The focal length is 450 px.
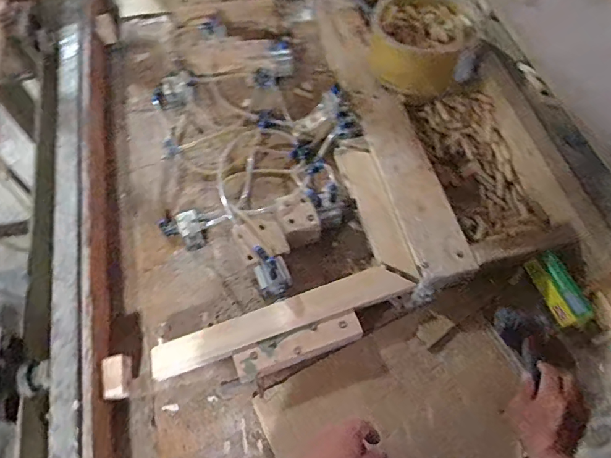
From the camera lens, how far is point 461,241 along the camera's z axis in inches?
31.21

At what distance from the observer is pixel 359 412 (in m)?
0.705

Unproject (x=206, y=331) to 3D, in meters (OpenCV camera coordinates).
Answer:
(-0.164, 0.168, 0.735)

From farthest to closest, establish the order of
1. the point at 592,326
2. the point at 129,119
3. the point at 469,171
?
the point at 129,119, the point at 469,171, the point at 592,326

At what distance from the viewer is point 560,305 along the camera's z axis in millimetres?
766

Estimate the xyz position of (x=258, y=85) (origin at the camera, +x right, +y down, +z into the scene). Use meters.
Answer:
(-0.106, -0.324, 1.011)

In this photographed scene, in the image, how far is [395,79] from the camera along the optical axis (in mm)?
933

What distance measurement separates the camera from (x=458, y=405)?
0.722 m

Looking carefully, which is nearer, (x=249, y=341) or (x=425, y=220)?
(x=249, y=341)

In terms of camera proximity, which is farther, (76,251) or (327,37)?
(327,37)

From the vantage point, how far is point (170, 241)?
2.809ft

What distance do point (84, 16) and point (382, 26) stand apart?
68.3cm

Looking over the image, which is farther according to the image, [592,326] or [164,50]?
[164,50]

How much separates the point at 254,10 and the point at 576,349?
1.031 metres

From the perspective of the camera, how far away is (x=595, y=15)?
36.59 inches

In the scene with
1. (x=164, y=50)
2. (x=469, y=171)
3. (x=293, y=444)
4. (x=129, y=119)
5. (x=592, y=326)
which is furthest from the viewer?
(x=164, y=50)

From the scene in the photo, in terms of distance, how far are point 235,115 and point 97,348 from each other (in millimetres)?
555

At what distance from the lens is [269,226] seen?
79.6 centimetres

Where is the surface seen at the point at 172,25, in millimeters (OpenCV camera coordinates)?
(-341, -522, 1145)

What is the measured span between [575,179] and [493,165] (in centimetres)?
16.3

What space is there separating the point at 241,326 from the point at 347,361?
184 mm

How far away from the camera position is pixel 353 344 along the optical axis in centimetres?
74.3

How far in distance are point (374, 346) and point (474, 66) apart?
1.964 feet
